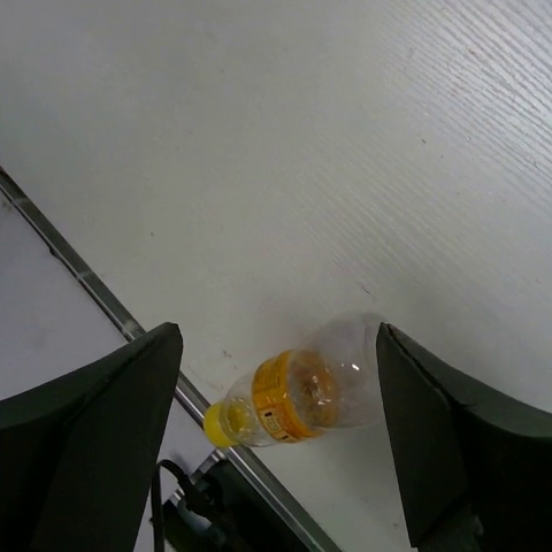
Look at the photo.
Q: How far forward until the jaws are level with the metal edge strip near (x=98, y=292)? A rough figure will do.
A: about 15 centimetres
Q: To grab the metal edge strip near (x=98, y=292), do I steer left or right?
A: left
